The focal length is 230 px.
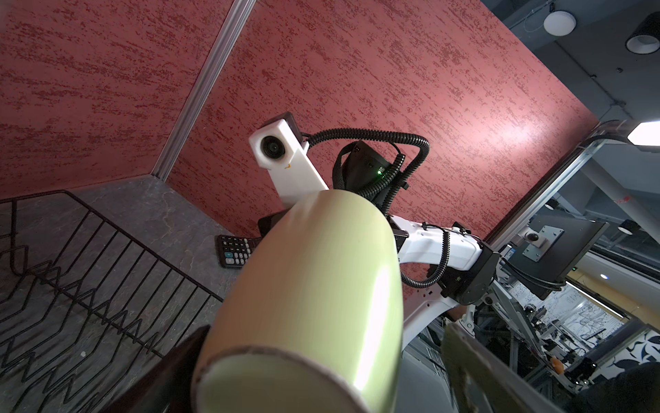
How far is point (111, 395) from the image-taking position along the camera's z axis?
31.4 cm

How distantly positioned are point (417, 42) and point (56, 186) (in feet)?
3.078

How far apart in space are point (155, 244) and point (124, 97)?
0.311 meters

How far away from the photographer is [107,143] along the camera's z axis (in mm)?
542

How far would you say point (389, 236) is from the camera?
12.2cm

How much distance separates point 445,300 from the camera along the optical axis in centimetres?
44.0

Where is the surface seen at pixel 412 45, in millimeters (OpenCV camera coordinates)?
(243, -424, 660)

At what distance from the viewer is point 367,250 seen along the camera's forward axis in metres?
0.097

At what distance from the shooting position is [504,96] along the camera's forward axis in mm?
679

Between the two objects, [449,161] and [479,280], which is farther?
[449,161]

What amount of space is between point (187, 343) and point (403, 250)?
29.4 cm

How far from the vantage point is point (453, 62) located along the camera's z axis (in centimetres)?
66.5

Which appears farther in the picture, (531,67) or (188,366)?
(531,67)

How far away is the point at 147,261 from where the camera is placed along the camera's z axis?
1.636ft

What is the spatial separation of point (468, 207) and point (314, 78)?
0.623m

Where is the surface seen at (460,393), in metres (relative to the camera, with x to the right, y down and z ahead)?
(0.049, 0.064, 0.085)

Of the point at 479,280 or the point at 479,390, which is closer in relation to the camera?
the point at 479,390
